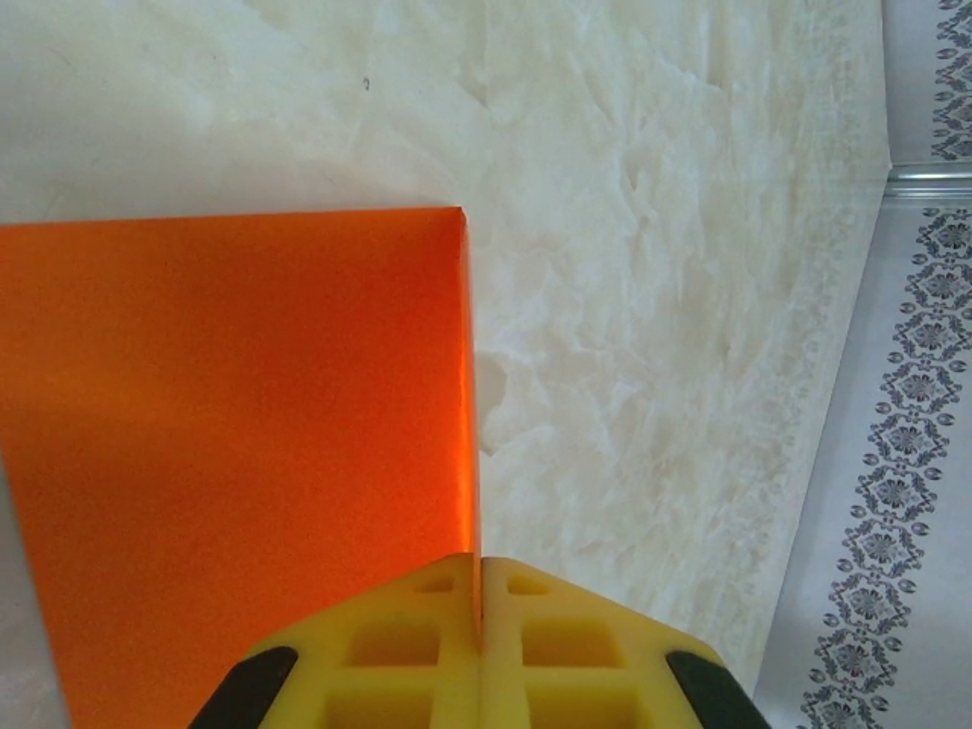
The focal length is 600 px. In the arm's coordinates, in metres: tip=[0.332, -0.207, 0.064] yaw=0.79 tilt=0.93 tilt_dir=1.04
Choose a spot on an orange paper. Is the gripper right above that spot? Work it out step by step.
Orange paper: at (237, 394)
Spot straight below the gripper: (307, 504)
Error right in the image ≈ -0.011 m
Error up in the image ≈ 0.026 m
Image right, in the arm's axes = (cos(yaw), sin(yaw)) = (cos(0.79), sin(0.79)) = (0.704, 0.710)
Image up, in the arm's axes = (-sin(yaw), cos(yaw)) = (-0.710, 0.704)
Move = error right × image right + error up × image up = -0.011 × (0.704, 0.710) + 0.026 × (-0.710, 0.704) = (-0.026, 0.010) m
New position = tip + move = (0.332, -0.207) + (-0.026, 0.010) = (0.306, -0.197) m
Distance to move = √((-0.026)² + 0.010²) = 0.028 m
Lined up (within 0.02 m)? 0.028 ≥ 0.02, so no
